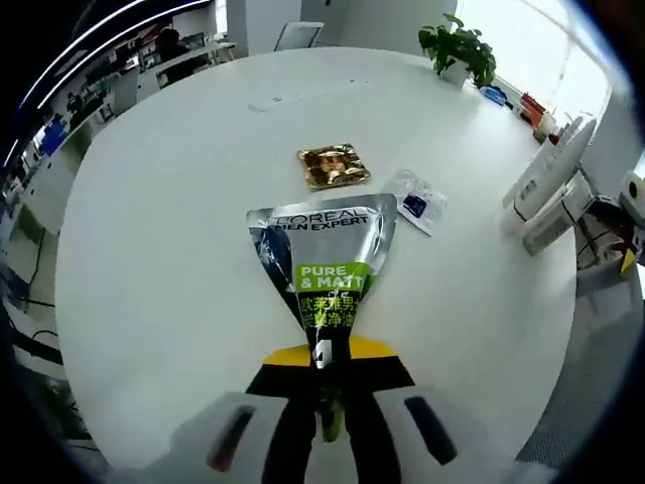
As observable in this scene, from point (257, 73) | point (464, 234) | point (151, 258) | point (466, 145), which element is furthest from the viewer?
point (257, 73)

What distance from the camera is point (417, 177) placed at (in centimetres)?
21.7

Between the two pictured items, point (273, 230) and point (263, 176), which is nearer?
point (273, 230)

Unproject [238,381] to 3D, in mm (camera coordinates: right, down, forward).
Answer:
(-59, 93, 110)

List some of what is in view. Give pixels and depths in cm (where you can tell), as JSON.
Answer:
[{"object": "gold sachet", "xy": [334, 166], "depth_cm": 21.2}, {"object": "potted plant", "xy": [458, 45]}, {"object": "white table", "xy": [171, 222], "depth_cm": 16.6}, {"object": "small clear sachet", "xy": [417, 202]}, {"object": "bottle group", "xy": [549, 187]}]

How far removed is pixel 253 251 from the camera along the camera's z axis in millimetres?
159

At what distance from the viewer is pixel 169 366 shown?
0.105 meters

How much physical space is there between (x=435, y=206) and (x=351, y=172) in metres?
0.095

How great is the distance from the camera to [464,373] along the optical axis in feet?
0.383

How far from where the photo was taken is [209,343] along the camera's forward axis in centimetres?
12.0

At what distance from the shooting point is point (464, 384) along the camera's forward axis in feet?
0.367

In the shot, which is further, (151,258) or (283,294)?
(151,258)

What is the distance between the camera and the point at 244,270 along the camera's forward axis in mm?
150

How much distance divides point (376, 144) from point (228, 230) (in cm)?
19.8

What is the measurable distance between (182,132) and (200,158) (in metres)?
0.110

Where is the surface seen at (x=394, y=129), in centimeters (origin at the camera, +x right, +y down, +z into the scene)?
(9.9, -16.3, 26.9)

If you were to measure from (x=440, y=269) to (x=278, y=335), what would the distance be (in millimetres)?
138

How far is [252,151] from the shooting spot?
22.1cm
